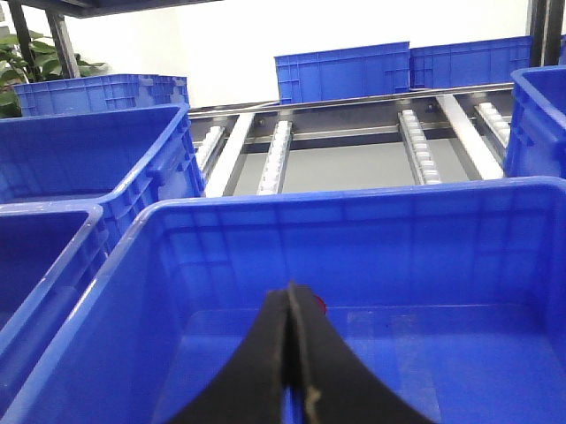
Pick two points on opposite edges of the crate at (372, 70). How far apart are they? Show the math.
True size ≈ 38.7 cm
Edge pixels: (279, 80), (407, 66)
Apparent size = √((407 - 279)² + (80 - 66)²) = 129 px
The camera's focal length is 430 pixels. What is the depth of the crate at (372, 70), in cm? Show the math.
Depth = focal length × true size / apparent size = 430 × 38.7 / 129 = 129.0 cm
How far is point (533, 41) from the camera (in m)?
1.493
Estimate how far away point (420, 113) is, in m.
1.010
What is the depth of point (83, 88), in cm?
148.2
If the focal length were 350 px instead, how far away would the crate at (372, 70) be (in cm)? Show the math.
Depth = focal length × true size / apparent size = 350 × 38.7 / 129 = 105.0 cm
